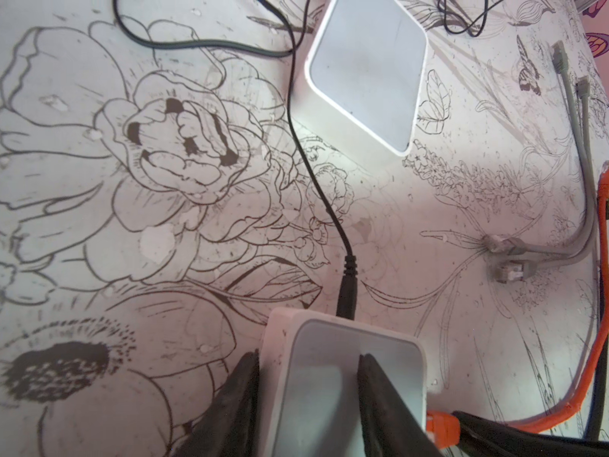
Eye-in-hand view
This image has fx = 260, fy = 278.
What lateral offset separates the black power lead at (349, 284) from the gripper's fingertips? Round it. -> 0.02 m right
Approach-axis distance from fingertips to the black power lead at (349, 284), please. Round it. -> 0.03 m
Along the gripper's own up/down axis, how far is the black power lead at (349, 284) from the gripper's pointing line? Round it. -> 0.01 m up
